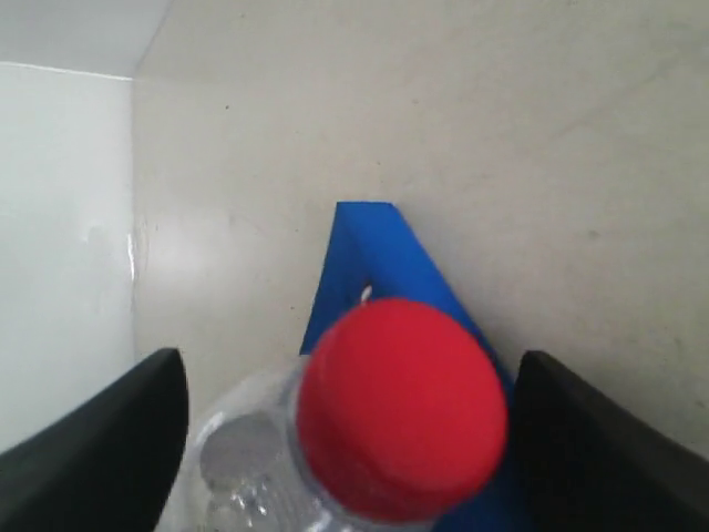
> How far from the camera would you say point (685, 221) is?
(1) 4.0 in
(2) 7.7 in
1
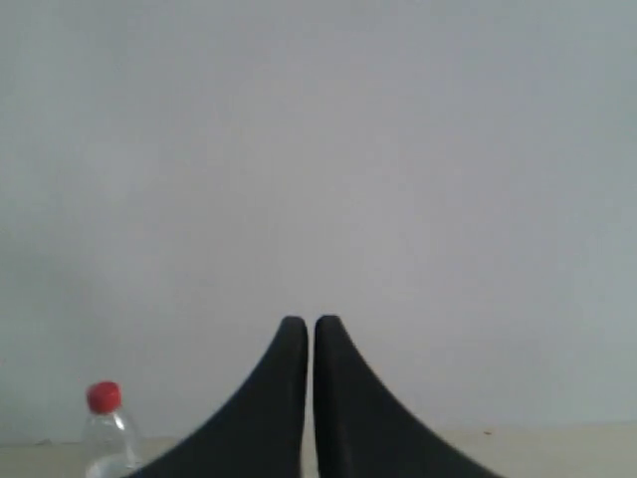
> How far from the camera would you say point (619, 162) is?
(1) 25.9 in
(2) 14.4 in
1
